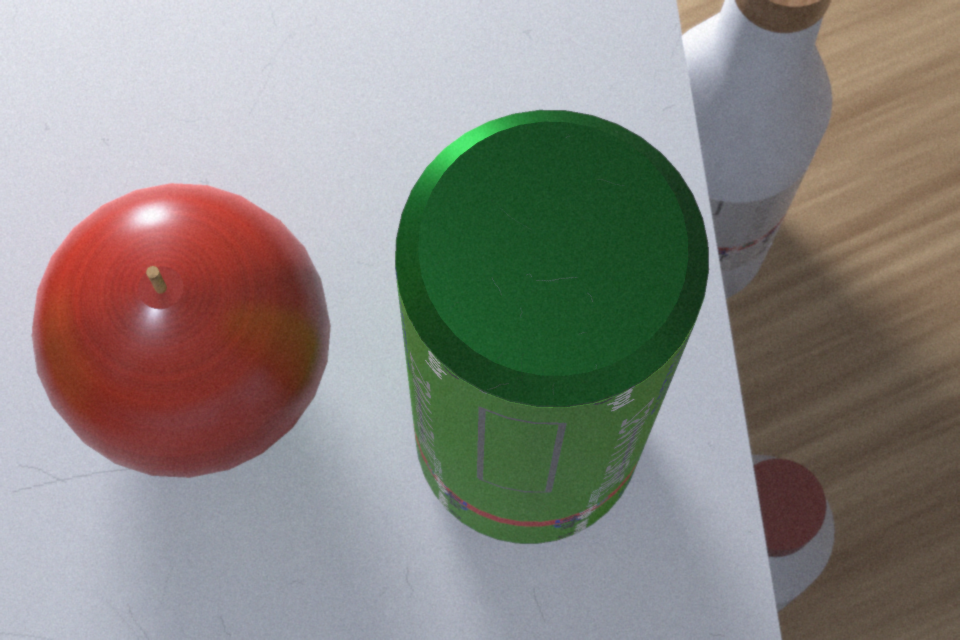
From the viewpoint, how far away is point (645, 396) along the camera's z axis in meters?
0.308

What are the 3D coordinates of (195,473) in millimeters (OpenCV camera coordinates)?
(-62, 34, 391)

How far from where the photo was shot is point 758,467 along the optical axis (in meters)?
0.574

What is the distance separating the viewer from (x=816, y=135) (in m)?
0.594

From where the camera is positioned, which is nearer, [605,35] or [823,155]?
[605,35]

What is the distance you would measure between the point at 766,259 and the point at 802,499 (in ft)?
0.594

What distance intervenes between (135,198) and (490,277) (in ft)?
0.399

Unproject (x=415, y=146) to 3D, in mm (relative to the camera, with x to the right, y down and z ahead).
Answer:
(-16, -43, 446)

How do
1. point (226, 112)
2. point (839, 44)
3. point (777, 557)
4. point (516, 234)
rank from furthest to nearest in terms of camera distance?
point (839, 44) → point (777, 557) → point (226, 112) → point (516, 234)

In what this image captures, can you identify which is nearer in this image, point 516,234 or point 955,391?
point 516,234

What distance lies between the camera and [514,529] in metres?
0.396

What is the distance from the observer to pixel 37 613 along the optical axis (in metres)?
0.410

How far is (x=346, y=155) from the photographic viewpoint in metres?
0.445

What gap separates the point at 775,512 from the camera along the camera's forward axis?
1.870ft

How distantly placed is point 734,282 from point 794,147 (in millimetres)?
126

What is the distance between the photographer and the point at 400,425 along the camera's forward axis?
0.424 metres
